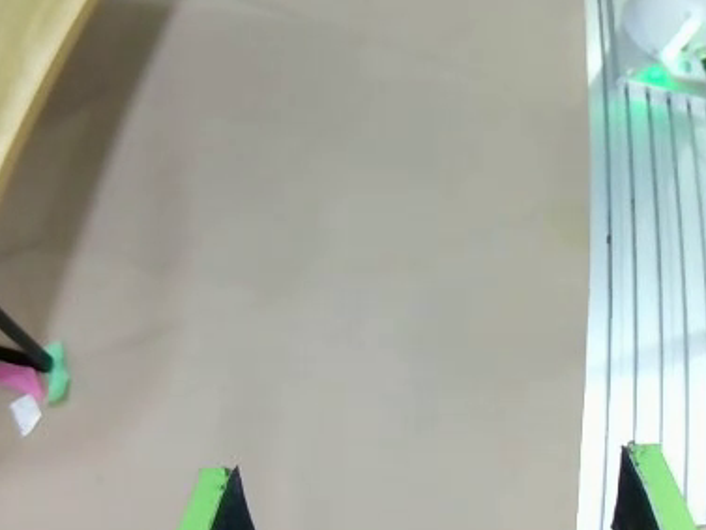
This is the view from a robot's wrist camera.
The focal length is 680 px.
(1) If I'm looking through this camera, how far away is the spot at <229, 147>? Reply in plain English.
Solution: The spot at <229, 147> appears at a camera distance of 22.0 inches.
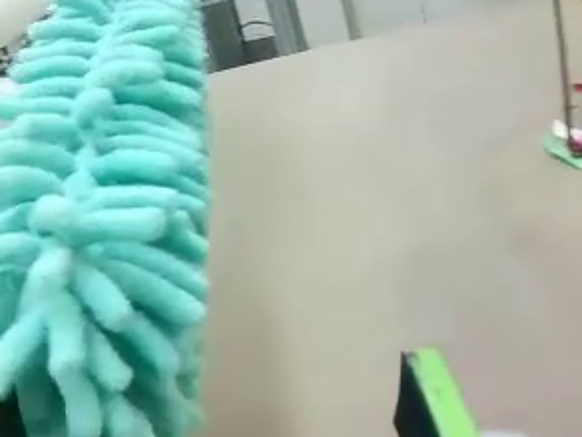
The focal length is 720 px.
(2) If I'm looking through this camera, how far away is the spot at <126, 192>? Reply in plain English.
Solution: The spot at <126, 192> appears at a camera distance of 6.6 inches.
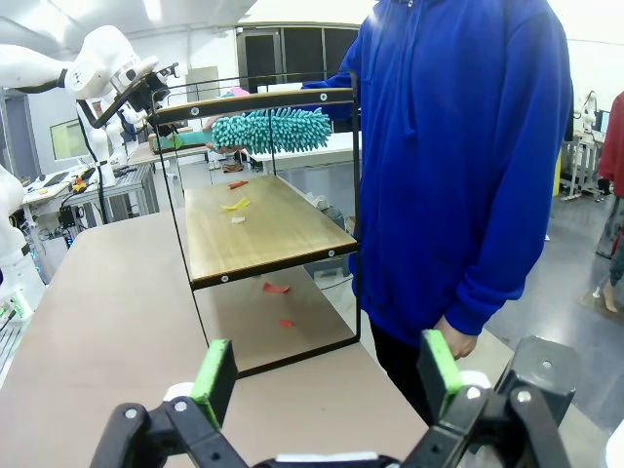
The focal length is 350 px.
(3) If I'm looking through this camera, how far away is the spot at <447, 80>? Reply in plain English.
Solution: The spot at <447, 80> appears at a camera distance of 15.8 inches.
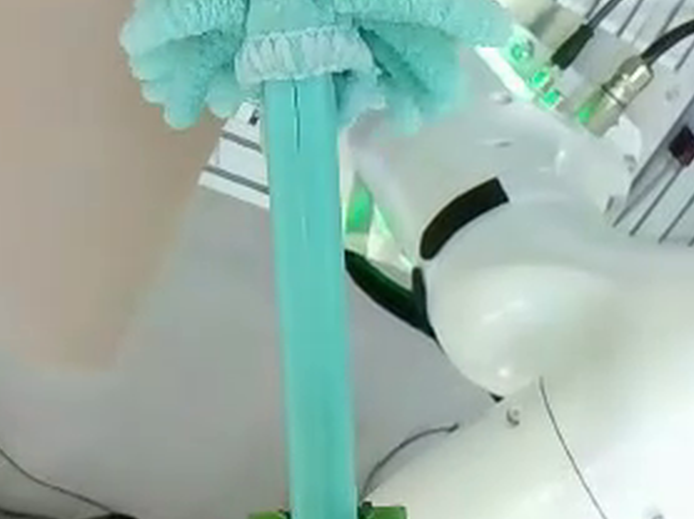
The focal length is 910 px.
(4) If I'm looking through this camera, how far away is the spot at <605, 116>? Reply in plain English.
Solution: The spot at <605, 116> appears at a camera distance of 23.5 inches.
